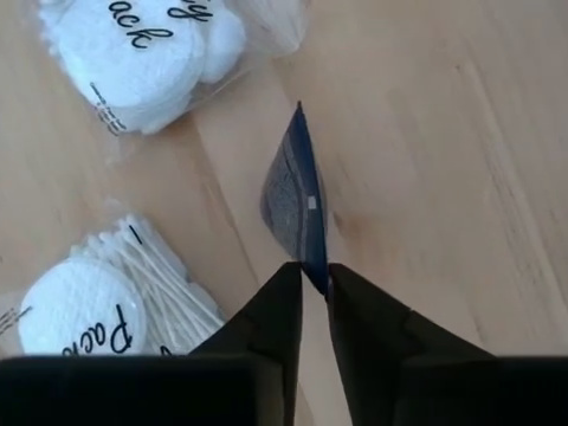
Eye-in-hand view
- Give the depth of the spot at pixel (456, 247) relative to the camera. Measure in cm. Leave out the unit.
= 19.1
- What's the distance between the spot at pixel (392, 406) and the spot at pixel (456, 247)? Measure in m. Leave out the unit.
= 0.148
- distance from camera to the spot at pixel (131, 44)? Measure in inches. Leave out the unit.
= 6.2
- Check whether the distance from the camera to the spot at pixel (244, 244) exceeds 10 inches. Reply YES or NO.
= NO
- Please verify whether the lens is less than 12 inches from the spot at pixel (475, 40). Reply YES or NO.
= YES
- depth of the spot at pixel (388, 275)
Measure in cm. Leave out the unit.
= 19.0
